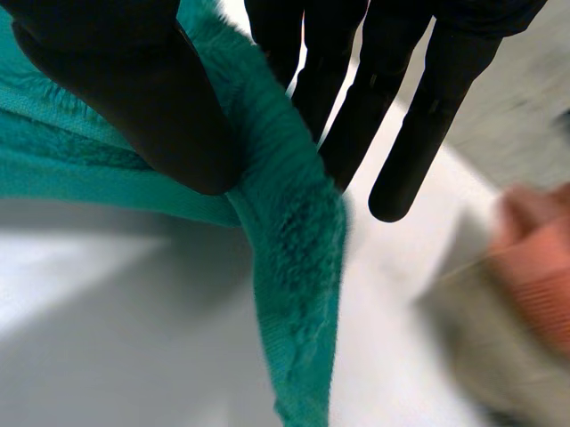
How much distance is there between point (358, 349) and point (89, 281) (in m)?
0.137

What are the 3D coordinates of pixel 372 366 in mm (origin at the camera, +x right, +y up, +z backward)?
(49, -84, -188)

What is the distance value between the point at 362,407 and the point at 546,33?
52.0 centimetres

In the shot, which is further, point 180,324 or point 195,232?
point 195,232

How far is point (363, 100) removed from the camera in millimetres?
126

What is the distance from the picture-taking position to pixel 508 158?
20.13 inches

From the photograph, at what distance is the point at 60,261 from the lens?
135mm

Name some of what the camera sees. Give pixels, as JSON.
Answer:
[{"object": "towel", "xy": [294, 240]}]

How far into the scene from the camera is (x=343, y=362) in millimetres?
179

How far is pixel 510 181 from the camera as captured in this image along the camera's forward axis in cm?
51.9

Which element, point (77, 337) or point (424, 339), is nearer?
point (77, 337)

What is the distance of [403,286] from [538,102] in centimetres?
39.5

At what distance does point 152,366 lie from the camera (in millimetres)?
130

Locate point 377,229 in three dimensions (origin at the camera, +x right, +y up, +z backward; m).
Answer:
(0.077, -0.016, -0.286)

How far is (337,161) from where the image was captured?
0.130m

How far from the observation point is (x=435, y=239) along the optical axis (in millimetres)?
335

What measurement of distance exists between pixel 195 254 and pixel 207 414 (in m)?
0.069

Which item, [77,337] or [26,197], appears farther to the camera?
[26,197]
